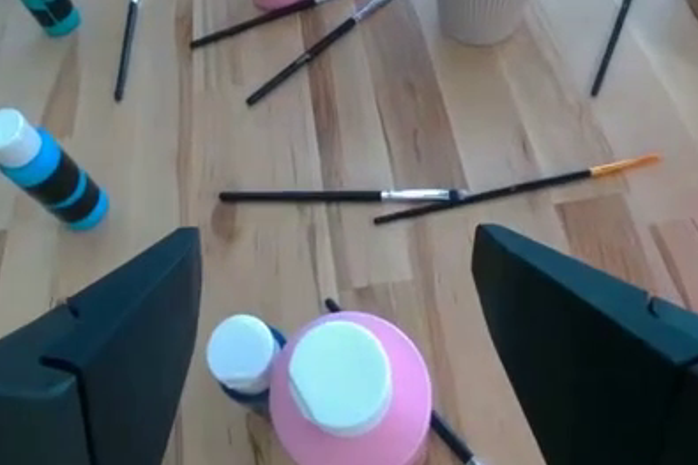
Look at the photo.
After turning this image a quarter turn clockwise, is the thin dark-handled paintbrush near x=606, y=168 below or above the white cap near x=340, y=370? below
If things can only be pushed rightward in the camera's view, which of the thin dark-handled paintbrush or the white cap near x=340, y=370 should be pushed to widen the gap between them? the thin dark-handled paintbrush
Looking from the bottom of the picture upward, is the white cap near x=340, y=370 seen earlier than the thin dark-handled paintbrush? yes
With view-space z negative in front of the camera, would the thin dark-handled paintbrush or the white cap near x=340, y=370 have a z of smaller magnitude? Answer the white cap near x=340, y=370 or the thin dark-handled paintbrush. the white cap
